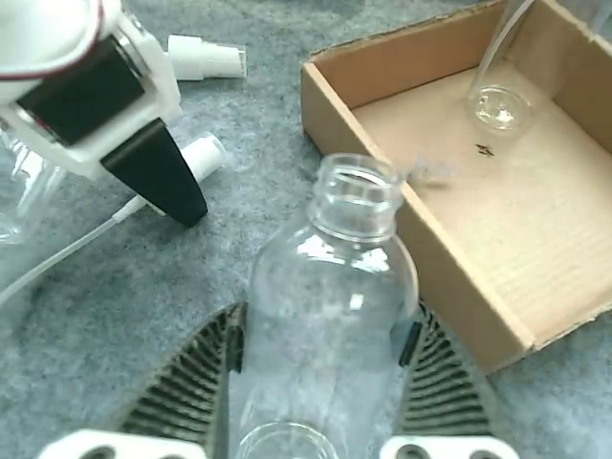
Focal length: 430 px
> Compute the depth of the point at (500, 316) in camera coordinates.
Approximately 5.6 in
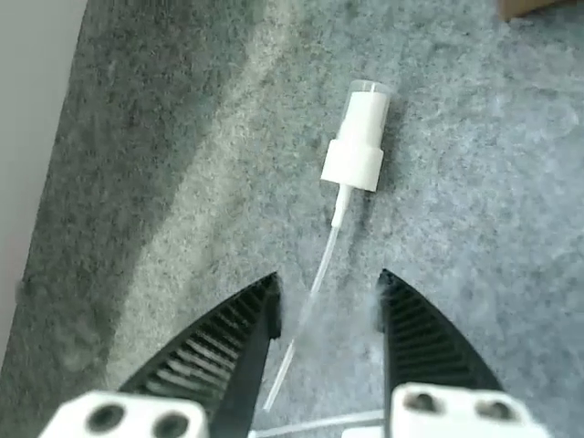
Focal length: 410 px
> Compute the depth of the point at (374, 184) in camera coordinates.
Approximately 6.3 in
